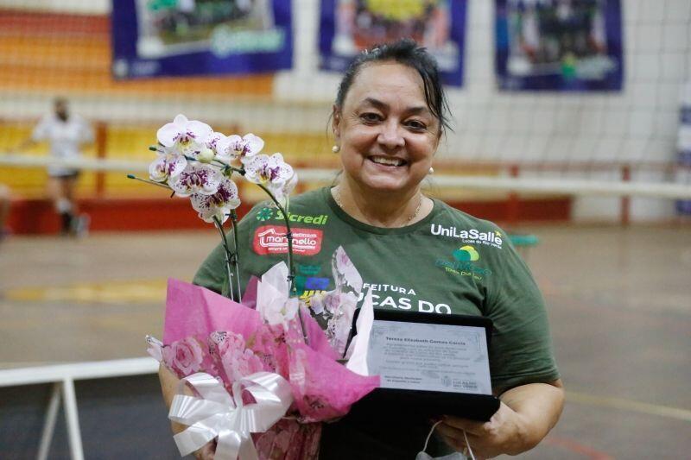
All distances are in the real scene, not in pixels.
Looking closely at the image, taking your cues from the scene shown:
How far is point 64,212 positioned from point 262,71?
575 centimetres

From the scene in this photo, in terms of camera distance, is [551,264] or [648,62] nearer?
[551,264]

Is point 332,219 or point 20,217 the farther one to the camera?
point 20,217

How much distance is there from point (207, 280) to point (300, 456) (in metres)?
0.52

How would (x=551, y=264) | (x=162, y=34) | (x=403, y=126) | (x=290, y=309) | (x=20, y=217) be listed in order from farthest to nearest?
1. (x=20, y=217)
2. (x=551, y=264)
3. (x=162, y=34)
4. (x=403, y=126)
5. (x=290, y=309)

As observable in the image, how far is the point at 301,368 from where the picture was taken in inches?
70.8

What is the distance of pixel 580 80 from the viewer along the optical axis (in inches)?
313

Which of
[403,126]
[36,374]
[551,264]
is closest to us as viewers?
[403,126]

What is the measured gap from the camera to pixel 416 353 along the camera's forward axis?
1.93 metres

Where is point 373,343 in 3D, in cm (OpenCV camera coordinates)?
(5, 22, 193)

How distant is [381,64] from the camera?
2285 mm

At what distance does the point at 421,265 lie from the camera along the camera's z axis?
2.31 m

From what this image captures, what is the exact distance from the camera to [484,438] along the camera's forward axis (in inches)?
78.6

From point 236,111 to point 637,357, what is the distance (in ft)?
34.0

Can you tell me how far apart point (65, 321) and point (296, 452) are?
6.23 metres

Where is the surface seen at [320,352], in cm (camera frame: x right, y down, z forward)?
(-5, 23, 186)

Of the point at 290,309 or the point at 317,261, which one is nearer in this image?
the point at 290,309

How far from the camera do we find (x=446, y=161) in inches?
575

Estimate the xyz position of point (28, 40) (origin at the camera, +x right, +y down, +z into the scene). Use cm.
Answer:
(-496, -296, 1570)

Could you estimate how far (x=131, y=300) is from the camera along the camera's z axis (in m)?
8.88

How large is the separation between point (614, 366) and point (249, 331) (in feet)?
17.1

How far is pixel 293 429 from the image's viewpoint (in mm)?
1966

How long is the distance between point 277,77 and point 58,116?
4189mm
